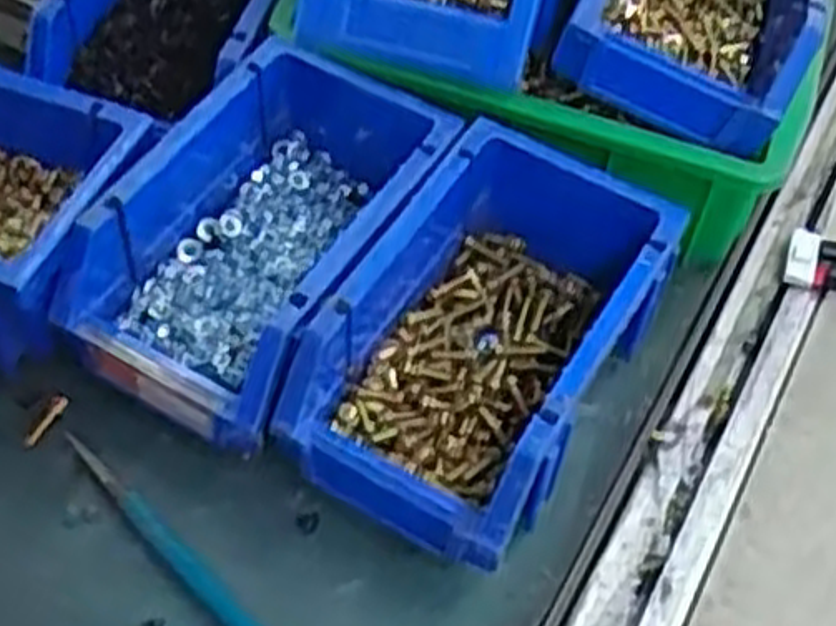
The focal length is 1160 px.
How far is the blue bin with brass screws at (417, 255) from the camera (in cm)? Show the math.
Edges: (573, 158), (365, 514)
Real span ≈ 16.6 cm
Span in the image = √((573 - 365)² + (514 - 158)²) = 412 px
Distance from the camera = focal length × real span / span in the image = 1160 × 16.6 / 412 = 46.7 cm
